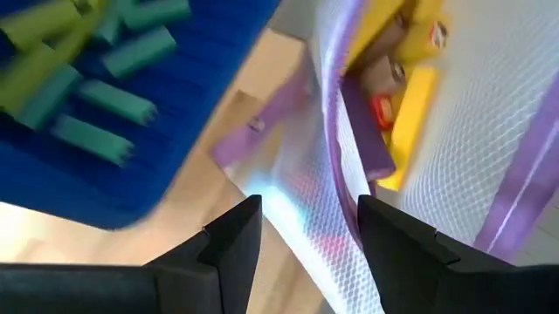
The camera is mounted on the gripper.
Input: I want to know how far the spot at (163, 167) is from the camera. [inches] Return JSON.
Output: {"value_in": 10.9}
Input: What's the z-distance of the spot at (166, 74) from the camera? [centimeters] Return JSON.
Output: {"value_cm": 31.5}
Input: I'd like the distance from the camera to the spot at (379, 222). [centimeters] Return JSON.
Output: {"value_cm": 8.5}
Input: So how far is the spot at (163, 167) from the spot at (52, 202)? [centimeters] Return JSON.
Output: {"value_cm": 10.8}
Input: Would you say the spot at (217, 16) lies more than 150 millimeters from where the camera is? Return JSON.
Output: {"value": true}
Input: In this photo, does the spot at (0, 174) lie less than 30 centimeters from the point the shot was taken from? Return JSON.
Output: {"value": true}
